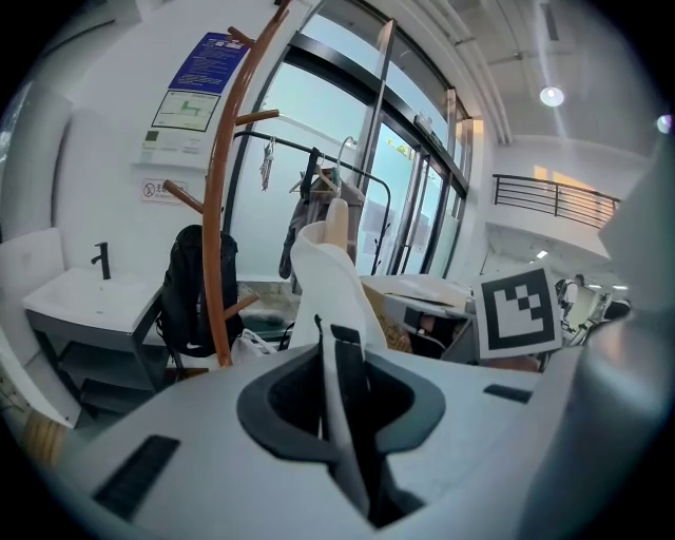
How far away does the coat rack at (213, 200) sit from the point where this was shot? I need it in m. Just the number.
0.217
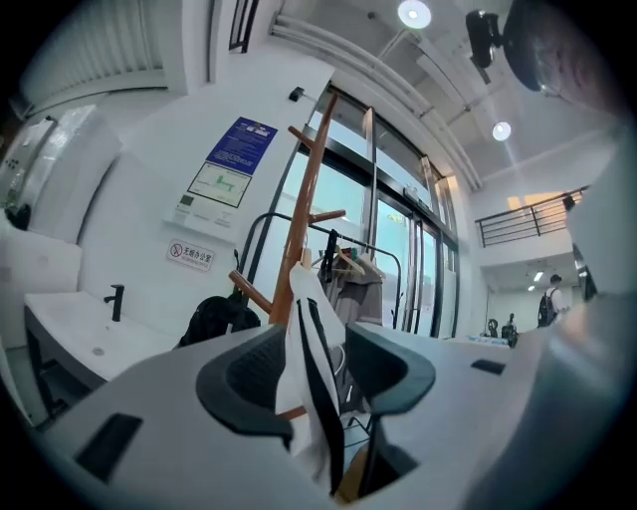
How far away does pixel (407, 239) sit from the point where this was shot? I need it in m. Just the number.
1.855
